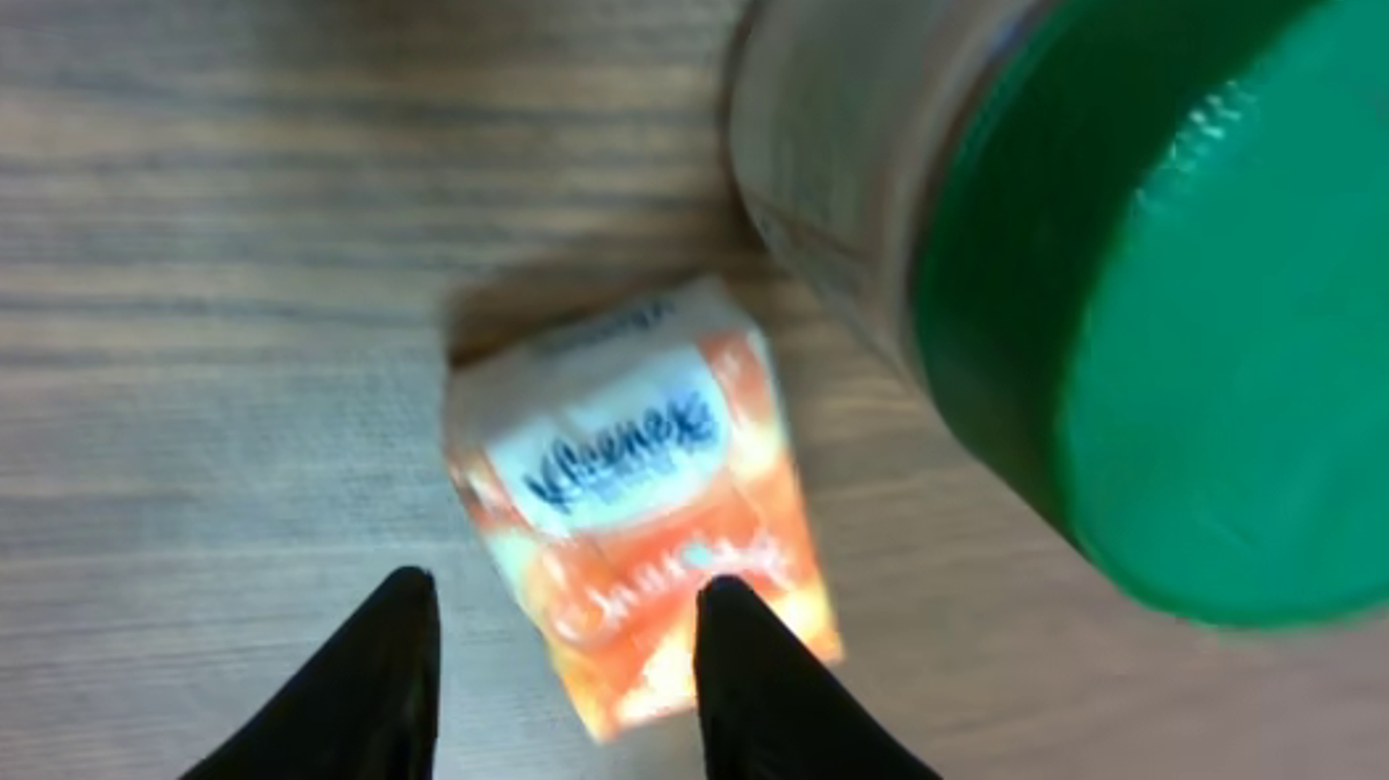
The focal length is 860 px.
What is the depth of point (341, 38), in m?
0.124
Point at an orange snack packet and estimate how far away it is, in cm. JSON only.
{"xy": [618, 446], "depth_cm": 12.7}
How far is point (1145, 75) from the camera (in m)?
0.064
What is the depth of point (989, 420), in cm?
7.7
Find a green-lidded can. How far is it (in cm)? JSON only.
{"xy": [1079, 109], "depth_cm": 6.8}
